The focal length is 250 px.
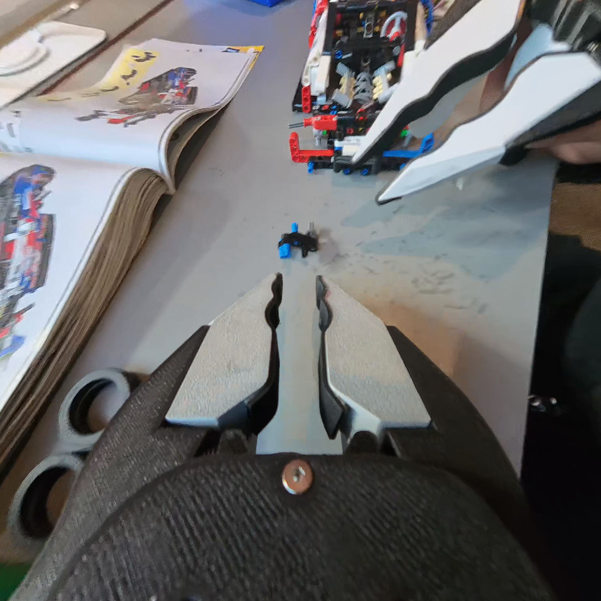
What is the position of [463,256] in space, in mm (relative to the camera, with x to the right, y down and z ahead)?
(118, -32, 182)

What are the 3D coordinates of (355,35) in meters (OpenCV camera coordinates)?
(0.055, -0.266, 0.253)

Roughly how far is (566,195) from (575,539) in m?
1.372

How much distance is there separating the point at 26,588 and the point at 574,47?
25.1cm

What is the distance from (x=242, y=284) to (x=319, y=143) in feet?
0.514

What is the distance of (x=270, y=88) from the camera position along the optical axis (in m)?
0.292

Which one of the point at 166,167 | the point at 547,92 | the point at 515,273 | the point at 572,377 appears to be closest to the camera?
the point at 547,92

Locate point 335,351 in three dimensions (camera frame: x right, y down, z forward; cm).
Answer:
(1.2, 1.7, 8.4)

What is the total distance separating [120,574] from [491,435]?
77 millimetres

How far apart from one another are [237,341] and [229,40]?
1.522 feet

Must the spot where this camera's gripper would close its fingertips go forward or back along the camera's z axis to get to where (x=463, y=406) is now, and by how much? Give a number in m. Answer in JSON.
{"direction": "back", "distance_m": 0.085}

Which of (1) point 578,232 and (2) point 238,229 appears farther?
(1) point 578,232

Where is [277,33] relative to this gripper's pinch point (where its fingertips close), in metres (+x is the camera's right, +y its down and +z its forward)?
(-0.031, -0.349, 0.192)

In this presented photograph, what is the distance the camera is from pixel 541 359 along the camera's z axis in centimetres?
16.8

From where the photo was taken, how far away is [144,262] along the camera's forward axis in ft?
0.675

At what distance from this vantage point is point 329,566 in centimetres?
4.0

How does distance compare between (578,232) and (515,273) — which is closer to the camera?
(515,273)

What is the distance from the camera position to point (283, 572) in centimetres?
3.9

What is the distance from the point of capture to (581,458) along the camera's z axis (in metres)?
0.135

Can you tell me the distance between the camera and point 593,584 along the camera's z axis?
0.120m

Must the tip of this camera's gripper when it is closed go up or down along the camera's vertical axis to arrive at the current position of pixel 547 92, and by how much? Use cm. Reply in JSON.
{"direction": "up", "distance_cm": 8.2}

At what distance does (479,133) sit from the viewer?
0.130 meters

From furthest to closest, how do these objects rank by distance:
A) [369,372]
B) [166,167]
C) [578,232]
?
[578,232] → [166,167] → [369,372]

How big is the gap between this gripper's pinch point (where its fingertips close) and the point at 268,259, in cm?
5.3

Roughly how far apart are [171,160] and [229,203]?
0.224 ft

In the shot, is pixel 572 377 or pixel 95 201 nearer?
pixel 572 377

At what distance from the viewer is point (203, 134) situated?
26.8 cm
